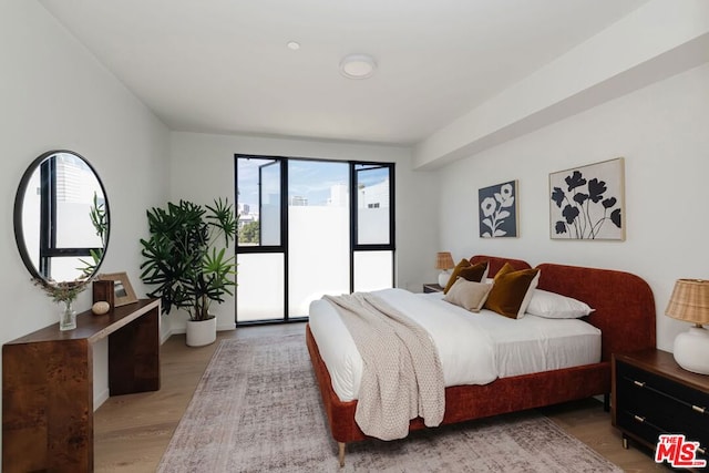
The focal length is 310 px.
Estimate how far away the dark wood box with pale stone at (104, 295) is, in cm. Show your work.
Endpoints: (106, 279), (106, 313)
Real size ≈ 25.6 cm
Apparent size = 313 - 279 = 34 px
Depth = focal length * real size / apparent size = 310 * 25.6 / 34 = 233.4 cm
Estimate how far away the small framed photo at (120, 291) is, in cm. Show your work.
Endpoints: (111, 272), (125, 305)
Real size ≈ 30.2 cm
Apparent size = sqrt((125 - 111)^2 + (305 - 272)^2) = 36 px
Depth = focal length * real size / apparent size = 310 * 30.2 / 36 = 260.1 cm
